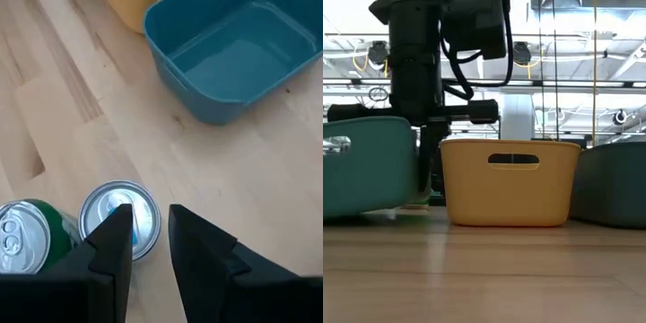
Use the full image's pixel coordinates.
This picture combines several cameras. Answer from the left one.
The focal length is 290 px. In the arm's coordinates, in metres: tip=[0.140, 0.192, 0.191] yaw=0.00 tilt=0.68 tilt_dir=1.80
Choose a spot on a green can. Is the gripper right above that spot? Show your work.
Green can: pixel (19, 238)
Going straight down, the gripper lands at: (168, 239)
Offset right in the image ~ -0.096 m
Offset up in the image ~ -0.005 m
Image right, in the arm's axes = (cos(yaw), sin(yaw)) = (cos(0.00), sin(0.00)) = (1.000, 0.000)
Image up, in the arm's axes = (-sin(yaw), cos(yaw)) = (0.000, 1.000)
Move = offset right * image right + offset up * image up = -0.096 * (1.000, 0.000) + (-0.005) * (0.000, 1.000) = (-0.096, -0.005) m
Target = tip + move = (0.140, 0.192) + (-0.096, -0.005) = (0.044, 0.187) m
Distance to move = sqrt((-0.096)**2 + (-0.005)**2) = 0.096 m
Lined up (within 0.02 m)? 0.096 >= 0.02, so no
